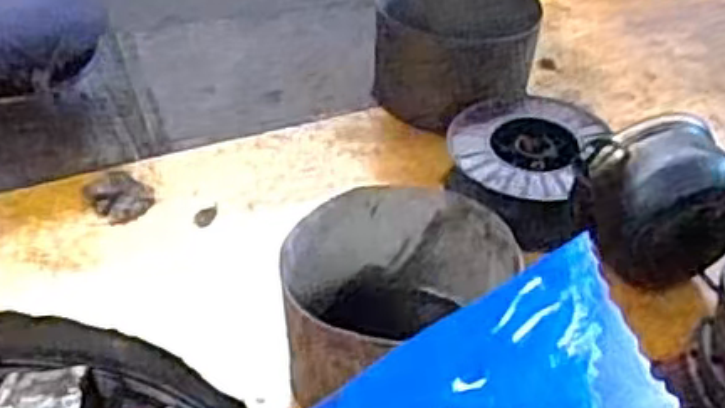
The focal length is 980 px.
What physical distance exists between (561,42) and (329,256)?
0.843 metres

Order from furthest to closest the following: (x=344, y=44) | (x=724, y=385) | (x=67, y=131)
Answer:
(x=344, y=44) > (x=67, y=131) > (x=724, y=385)

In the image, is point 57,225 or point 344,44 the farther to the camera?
point 344,44

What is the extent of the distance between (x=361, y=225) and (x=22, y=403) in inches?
24.15

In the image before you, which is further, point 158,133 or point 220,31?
point 220,31

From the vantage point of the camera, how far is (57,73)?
1.527 m

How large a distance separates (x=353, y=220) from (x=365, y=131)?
0.405 m

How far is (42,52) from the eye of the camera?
149.0cm

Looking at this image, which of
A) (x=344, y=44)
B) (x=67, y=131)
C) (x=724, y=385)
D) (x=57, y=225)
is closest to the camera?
(x=724, y=385)

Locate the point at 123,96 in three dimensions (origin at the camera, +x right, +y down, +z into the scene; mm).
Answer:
(-399, -181, 1650)

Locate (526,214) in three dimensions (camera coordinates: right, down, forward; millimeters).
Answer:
(237, 14, 1408)

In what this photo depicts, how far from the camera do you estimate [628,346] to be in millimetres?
268

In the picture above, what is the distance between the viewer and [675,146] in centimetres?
127.9

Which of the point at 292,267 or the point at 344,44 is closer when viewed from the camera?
the point at 292,267

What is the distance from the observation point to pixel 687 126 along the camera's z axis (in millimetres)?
1363

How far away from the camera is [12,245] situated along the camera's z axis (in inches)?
55.59

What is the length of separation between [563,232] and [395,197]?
0.273 meters

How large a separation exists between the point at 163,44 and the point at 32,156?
0.340 m

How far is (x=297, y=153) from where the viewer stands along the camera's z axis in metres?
1.598

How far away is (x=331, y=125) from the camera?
5.386 ft

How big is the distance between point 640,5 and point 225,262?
3.619 ft

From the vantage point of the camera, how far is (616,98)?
5.771 ft

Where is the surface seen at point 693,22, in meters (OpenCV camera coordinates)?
(0.678, -0.370, 1.952)
